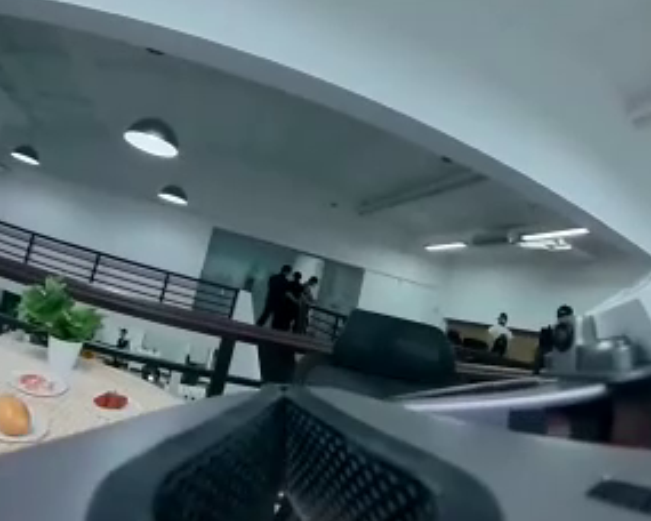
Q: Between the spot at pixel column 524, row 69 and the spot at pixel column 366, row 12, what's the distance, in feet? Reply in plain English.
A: Roughly 4.1 feet.
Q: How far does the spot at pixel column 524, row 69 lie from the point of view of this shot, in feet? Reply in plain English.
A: The camera is 6.8 feet from the spot at pixel column 524, row 69.
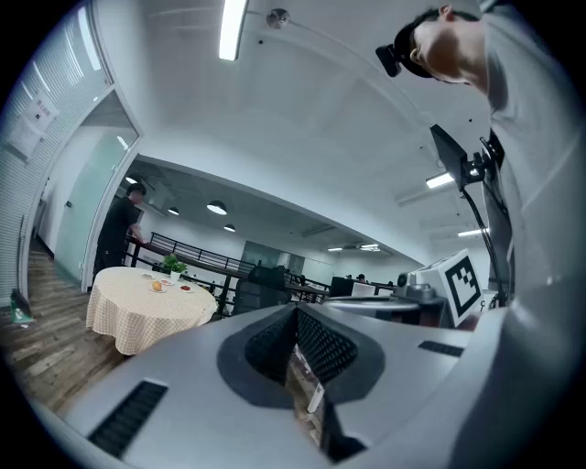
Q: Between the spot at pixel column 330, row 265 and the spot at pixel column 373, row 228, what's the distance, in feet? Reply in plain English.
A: Roughly 16.5 feet.
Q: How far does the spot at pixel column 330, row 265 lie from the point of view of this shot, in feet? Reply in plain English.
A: The camera is 23.9 feet from the spot at pixel column 330, row 265.
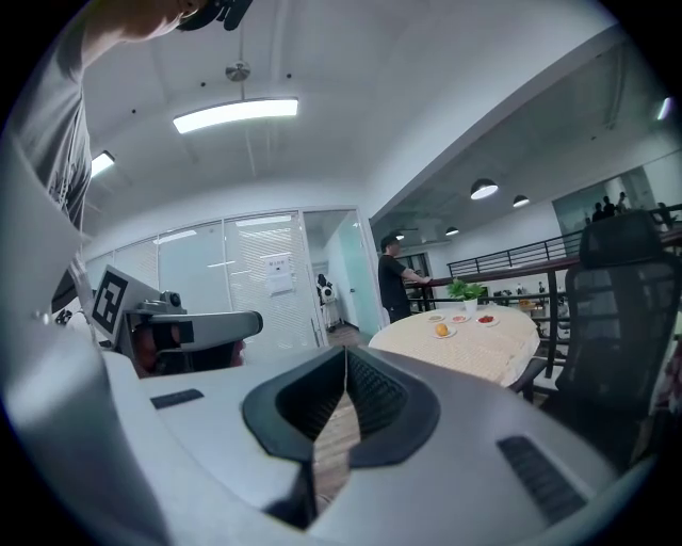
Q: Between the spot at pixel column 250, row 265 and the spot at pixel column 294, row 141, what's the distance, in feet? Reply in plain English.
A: Roughly 7.1 feet.
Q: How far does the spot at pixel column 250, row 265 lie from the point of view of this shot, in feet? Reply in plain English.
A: The camera is 6.4 feet from the spot at pixel column 250, row 265.
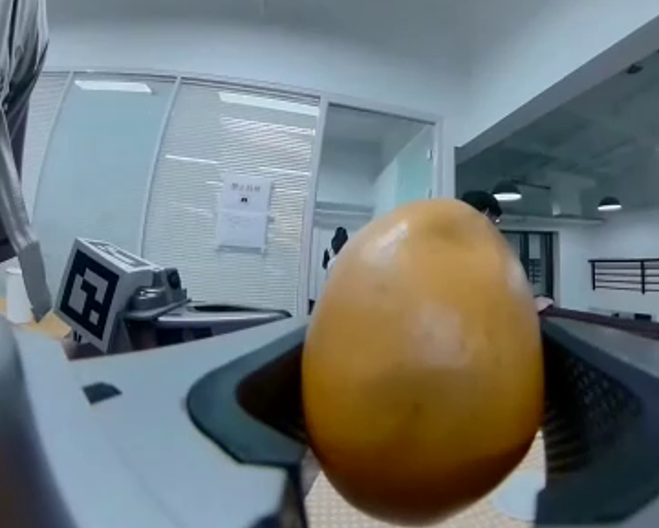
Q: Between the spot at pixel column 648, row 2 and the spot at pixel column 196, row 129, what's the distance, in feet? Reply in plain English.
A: Roughly 8.6 feet.
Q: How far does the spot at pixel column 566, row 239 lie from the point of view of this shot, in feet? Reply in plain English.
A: The camera is 18.0 feet from the spot at pixel column 566, row 239.
